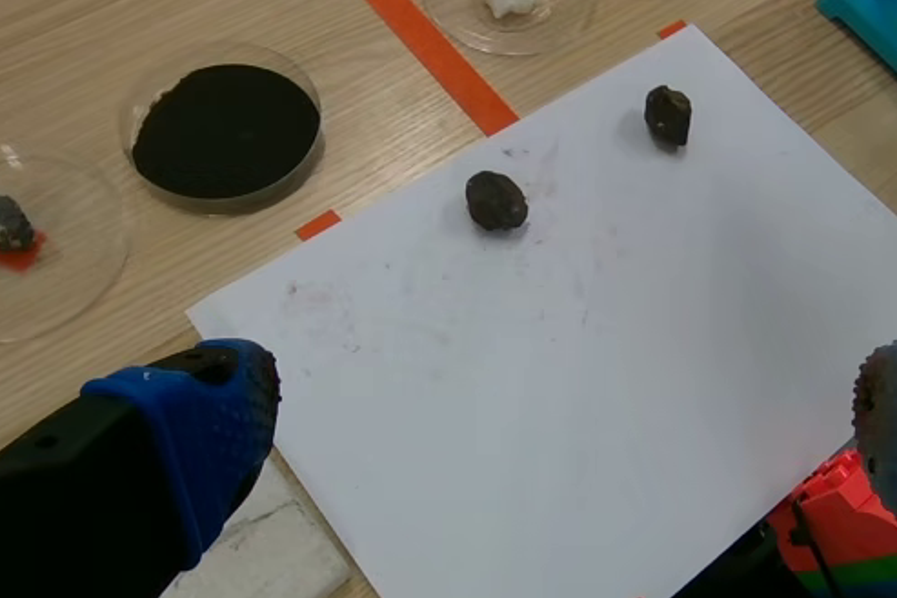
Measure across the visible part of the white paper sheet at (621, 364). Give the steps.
True size ≈ 20.7 cm
Opposite edges: (470, 149), (739, 533)
Size in pixels = √((739 - 470)² + (533 - 149)²) = 469 px
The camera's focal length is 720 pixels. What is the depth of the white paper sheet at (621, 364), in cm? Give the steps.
Distance = focal length × true size / size in pixels = 720 × 20.7 / 469 = 31.8 cm
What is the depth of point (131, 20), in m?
0.345
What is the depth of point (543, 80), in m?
0.355
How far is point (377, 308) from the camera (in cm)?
30.1
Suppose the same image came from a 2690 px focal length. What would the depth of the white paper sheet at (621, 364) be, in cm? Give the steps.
Distance = focal length × true size / size in pixels = 2690 × 20.7 / 469 = 118.7 cm
